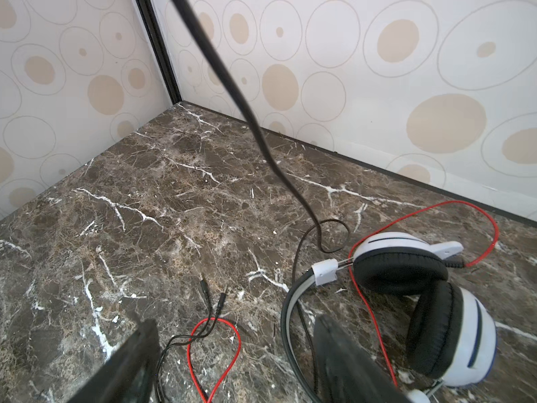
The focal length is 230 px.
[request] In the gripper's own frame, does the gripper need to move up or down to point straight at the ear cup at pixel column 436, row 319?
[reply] down
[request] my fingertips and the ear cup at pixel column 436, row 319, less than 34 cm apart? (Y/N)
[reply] Y
